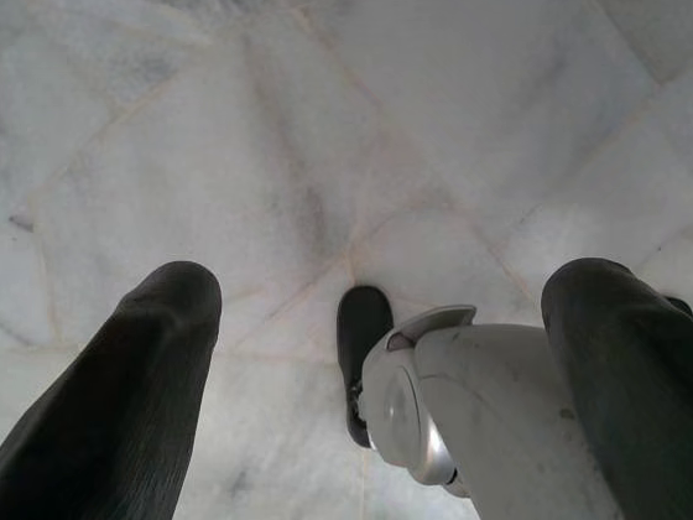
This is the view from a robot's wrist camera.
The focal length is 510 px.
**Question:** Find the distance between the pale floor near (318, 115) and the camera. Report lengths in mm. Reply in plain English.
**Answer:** The pale floor near (318, 115) sits 597mm from the camera.

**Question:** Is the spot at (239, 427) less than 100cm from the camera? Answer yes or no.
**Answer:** Yes.

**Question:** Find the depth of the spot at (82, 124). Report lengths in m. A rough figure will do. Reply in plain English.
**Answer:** The camera is separated from the spot at (82, 124) by 0.59m.

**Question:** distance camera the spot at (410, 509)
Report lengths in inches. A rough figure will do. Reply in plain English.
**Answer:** The estimated depth of the spot at (410, 509) from the camera is 24in.

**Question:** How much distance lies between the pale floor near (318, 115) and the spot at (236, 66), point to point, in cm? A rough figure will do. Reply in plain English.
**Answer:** The distance of the pale floor near (318, 115) from the spot at (236, 66) is about 11cm.

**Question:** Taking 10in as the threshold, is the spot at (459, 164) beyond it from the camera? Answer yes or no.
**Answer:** Yes.

